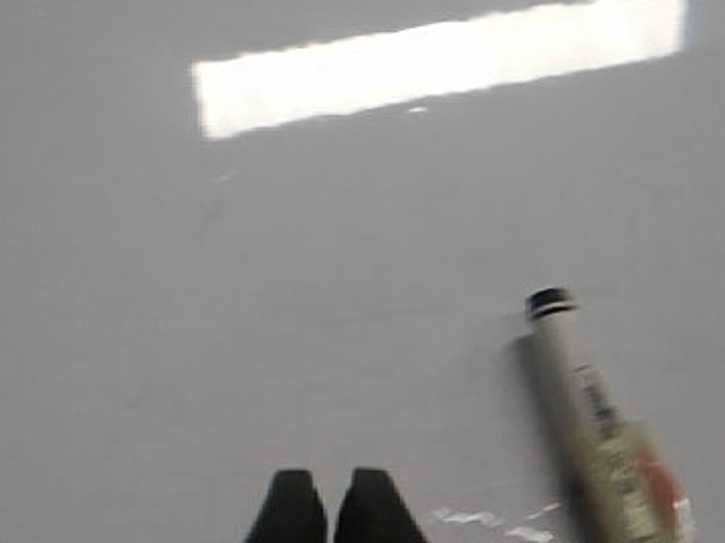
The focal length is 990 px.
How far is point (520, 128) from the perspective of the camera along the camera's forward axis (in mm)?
374

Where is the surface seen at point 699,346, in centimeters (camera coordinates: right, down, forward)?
(11.7, 2.6, 35.2)

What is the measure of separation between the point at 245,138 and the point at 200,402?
0.10 metres

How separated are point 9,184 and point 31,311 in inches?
1.88

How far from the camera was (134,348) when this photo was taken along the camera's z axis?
332mm

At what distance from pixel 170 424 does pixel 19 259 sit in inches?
3.09

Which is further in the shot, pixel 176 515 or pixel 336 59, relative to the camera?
pixel 336 59

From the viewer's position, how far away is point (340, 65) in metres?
0.37

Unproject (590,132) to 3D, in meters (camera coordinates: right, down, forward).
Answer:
(0.085, -0.052, 0.376)

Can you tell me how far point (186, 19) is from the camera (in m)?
0.37

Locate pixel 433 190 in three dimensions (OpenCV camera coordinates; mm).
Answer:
(26, -29, 360)

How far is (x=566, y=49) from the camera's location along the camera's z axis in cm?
38.5

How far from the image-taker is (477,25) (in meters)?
0.39

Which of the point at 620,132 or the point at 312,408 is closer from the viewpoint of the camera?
the point at 312,408

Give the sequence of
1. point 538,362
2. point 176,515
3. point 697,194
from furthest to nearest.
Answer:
point 697,194 → point 538,362 → point 176,515

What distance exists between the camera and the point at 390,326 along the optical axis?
342 millimetres

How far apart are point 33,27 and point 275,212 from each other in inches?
4.53

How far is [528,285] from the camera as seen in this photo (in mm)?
352

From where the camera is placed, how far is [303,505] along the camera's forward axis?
10.2 centimetres

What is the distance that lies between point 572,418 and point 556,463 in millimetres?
17

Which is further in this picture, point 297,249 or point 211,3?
point 211,3

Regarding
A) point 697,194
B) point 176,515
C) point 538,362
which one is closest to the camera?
point 176,515

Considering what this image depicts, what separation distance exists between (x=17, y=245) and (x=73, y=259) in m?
0.02
